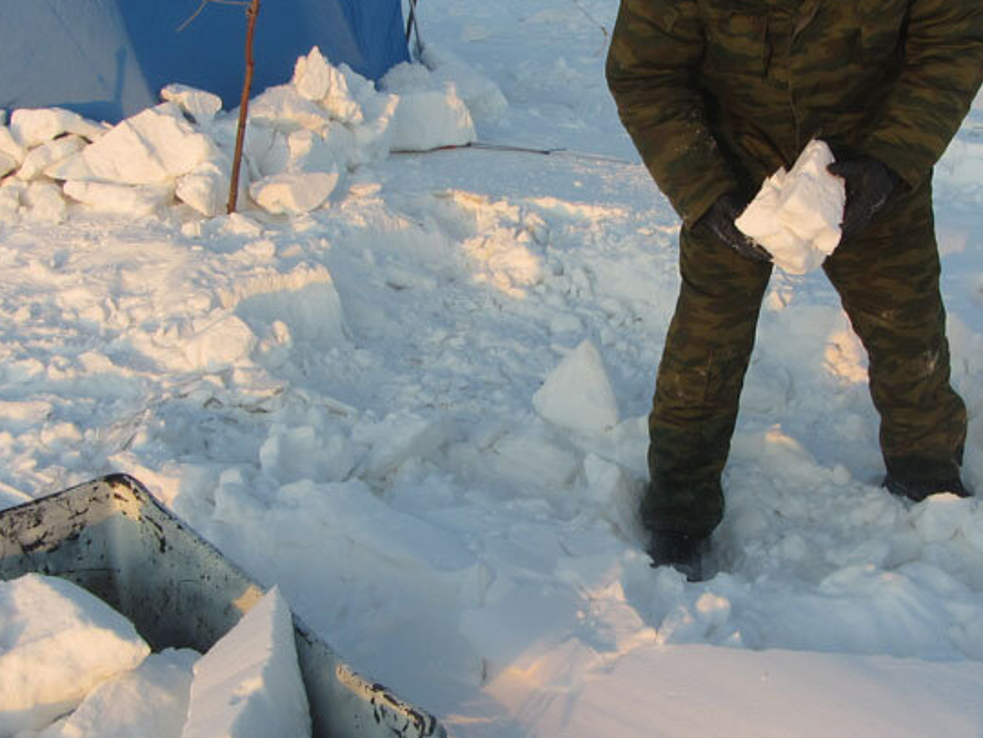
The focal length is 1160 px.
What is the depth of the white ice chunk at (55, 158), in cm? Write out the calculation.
Opposite edges: (19, 179), (80, 135)
Actual size ~ 32.6 cm
Size in the image = sqrt((80 - 19)**2 + (179 - 135)**2) = 75 px
Distance = focal length * actual size / size in the image = 1160 * 32.6 / 75 = 504.2 cm
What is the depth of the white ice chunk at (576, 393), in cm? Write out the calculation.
Opposite edges: (601, 353), (539, 416)
Actual size ~ 26.0 cm
Size in the image = sqrt((601 - 539)**2 + (416 - 353)**2) = 88 px
Distance = focal length * actual size / size in the image = 1160 * 26.0 / 88 = 342.7 cm
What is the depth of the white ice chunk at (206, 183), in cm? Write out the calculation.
Opposite edges: (211, 148), (211, 217)
Actual size ~ 29.4 cm
Size in the image = 217 - 148 = 69 px
Distance = focal length * actual size / size in the image = 1160 * 29.4 / 69 = 494.3 cm
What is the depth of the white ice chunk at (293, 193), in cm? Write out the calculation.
Opposite edges: (248, 189), (338, 186)
Actual size ~ 38.7 cm
Size in the image = sqrt((338 - 248)**2 + (189 - 186)**2) = 90 px
Distance = focal length * actual size / size in the image = 1160 * 38.7 / 90 = 498.8 cm
